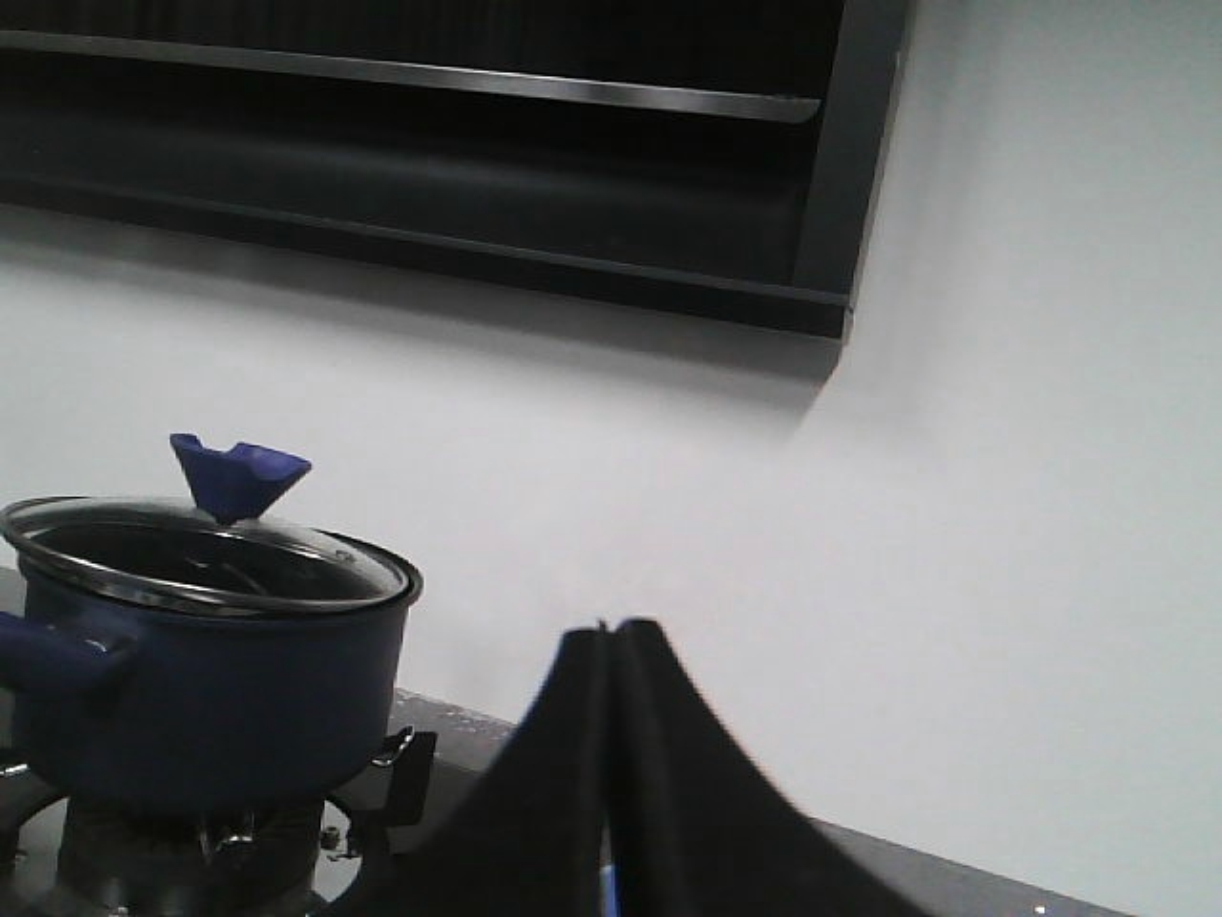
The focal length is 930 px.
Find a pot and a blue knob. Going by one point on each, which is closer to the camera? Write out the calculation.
Pot: at (201, 654), depth ≈ 35.6 cm
Blue knob: at (239, 482), depth ≈ 41.3 cm
Depths: 35.6 < 41.3
Closer to the camera: pot
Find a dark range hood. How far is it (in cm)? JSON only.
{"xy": [673, 153], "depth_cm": 60.0}
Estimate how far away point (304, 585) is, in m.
0.411
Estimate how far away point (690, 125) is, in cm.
59.3
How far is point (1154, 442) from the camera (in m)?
0.546
